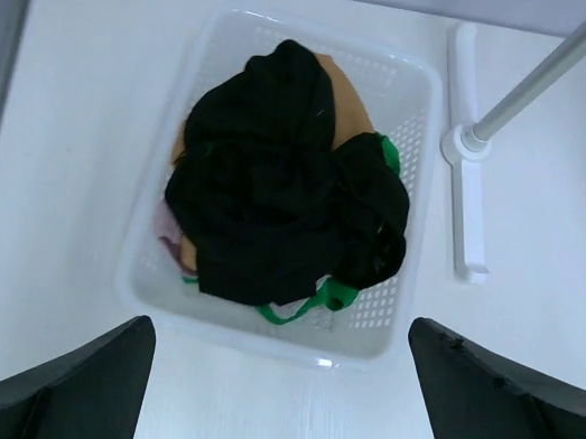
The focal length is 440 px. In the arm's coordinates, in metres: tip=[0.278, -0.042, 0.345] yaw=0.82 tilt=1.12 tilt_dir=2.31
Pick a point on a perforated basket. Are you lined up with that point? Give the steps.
Perforated basket: pixel (398, 89)
Spot straight below the gripper: (239, 366)
Gap right in the picture ≈ 0.163 m
Gap up in the picture ≈ 0.307 m
Picture right, in the arm's axes = (cos(yaw), sin(yaw)) = (cos(0.82), sin(0.82)) = (0.682, 0.731)
Picture up, in the arm's axes = (-sin(yaw), cos(yaw)) = (-0.731, 0.682)
Move = gap right × picture right + gap up × picture up = 0.163 × (0.682, 0.731) + 0.307 × (-0.731, 0.682) = (-0.113, 0.329) m
Target = tip + move = (0.278, -0.042) + (-0.113, 0.329) = (0.165, 0.287) m
Length of the move = √((-0.113)² + 0.329²) = 0.348 m
Lined up (within 0.02 m)? 0.348 ≥ 0.02, so no
